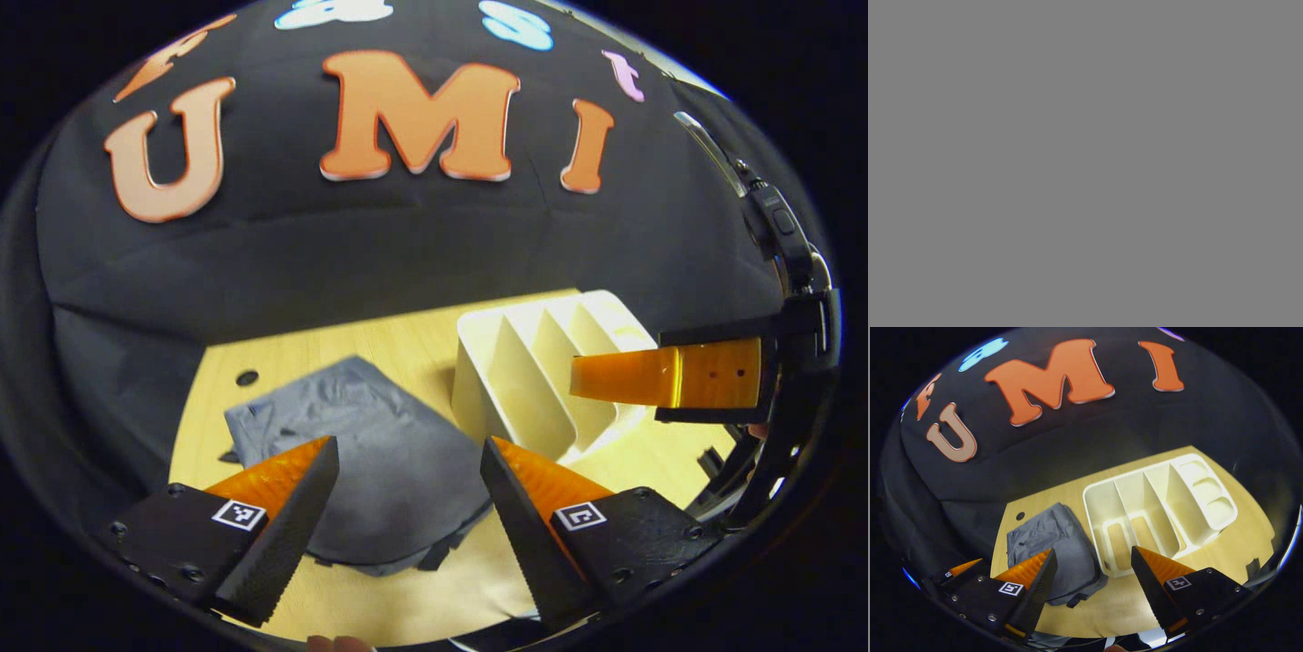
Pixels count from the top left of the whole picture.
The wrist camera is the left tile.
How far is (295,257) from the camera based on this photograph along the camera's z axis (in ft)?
1.652

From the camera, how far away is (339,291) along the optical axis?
23.62 inches

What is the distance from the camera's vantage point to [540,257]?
2.359 feet

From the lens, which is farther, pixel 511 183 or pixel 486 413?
pixel 511 183

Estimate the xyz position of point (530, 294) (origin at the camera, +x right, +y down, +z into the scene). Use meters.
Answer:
(0.286, -0.104, 0.816)

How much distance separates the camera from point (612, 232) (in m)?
0.725

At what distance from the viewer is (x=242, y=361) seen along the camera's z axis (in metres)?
0.580

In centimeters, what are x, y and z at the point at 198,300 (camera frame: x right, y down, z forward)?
(-50.3, -6.7, 47.2)

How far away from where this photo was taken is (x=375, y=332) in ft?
2.228

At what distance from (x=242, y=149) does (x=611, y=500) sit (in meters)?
0.606

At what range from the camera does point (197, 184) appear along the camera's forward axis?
1.028 feet

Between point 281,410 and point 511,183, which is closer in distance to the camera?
point 281,410

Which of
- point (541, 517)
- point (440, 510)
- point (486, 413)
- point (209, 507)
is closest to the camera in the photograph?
point (209, 507)

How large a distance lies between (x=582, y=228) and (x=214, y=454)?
1048 mm

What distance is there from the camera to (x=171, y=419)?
42.5cm

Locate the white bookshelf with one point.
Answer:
[534, 380]

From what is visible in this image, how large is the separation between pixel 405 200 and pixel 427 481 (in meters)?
0.526

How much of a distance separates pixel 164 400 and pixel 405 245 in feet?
2.443
